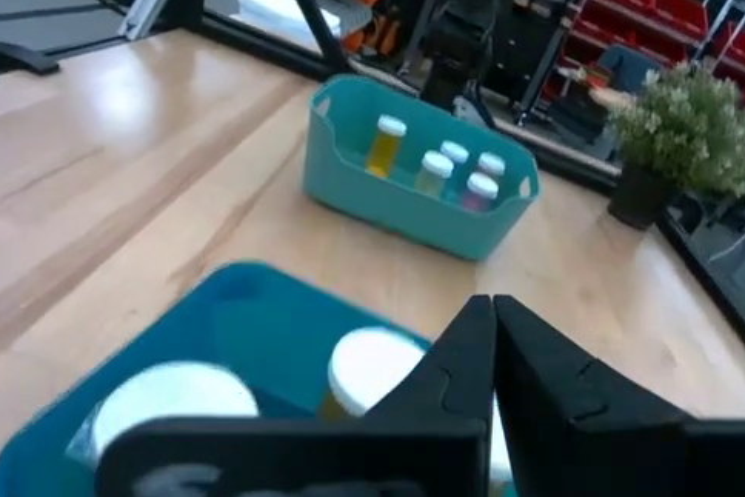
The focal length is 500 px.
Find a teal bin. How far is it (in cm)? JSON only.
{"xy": [382, 200], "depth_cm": 40.1}
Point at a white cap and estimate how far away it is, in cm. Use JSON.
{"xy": [436, 163], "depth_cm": 42.0}
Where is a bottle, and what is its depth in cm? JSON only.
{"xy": [393, 128], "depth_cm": 45.4}
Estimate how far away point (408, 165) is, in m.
0.519
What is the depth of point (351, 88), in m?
0.479
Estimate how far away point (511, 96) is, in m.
3.829
